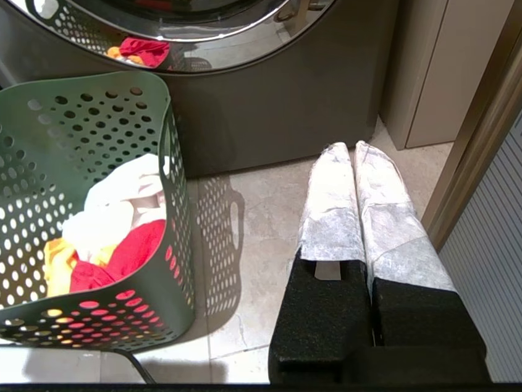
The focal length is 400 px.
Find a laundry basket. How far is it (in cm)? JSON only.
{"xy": [55, 130], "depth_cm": 66.2}
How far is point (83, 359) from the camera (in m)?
0.606
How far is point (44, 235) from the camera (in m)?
0.641
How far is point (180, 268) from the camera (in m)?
0.546
